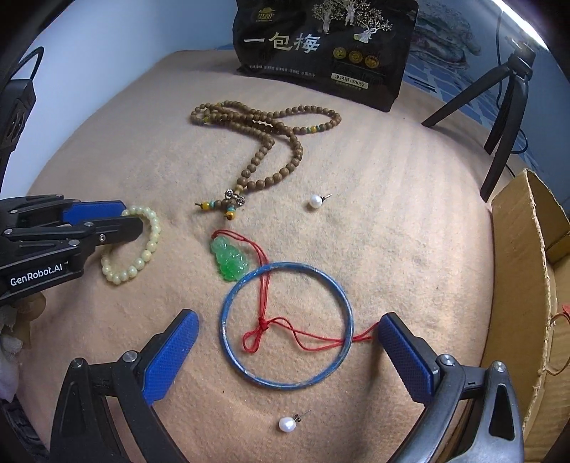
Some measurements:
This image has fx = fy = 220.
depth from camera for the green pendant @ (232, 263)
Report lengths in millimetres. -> 125 millimetres
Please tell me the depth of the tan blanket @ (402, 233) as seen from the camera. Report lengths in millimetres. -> 134 millimetres
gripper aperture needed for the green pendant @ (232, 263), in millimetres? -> 15 millimetres
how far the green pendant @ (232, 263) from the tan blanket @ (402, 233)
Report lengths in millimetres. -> 112 millimetres
